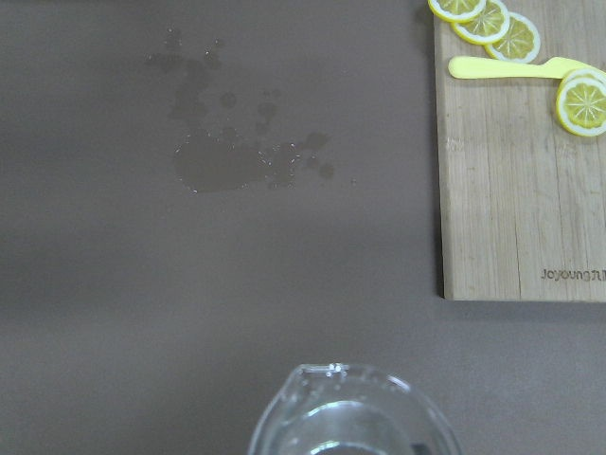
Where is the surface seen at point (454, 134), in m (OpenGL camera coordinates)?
(0.141, 0.086, -0.410)

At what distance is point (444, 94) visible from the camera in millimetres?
417

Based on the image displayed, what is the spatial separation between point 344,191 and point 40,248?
0.271m

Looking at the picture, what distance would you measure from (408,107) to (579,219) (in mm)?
191

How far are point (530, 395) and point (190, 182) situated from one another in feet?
1.186

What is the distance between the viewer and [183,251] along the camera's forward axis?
38.6 centimetres

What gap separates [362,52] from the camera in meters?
0.435

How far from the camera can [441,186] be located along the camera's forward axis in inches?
16.15

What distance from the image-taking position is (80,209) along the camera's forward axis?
0.384 metres

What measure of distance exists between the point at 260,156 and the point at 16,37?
0.830 ft

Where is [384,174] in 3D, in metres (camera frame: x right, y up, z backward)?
(0.077, 0.048, -0.415)

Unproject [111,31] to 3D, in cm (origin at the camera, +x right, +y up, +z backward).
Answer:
(-18.3, 18.4, -41.4)

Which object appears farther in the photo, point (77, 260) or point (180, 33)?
point (180, 33)

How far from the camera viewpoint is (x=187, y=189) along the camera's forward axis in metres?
0.396

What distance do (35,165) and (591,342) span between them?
1.740 feet

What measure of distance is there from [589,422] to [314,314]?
10.53 inches

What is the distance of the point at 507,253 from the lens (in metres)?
0.396

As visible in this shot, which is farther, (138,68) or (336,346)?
(138,68)

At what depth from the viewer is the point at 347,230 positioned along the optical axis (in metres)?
0.403

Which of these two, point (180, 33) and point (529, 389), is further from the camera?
point (180, 33)

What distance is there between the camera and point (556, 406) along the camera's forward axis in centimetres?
39.3
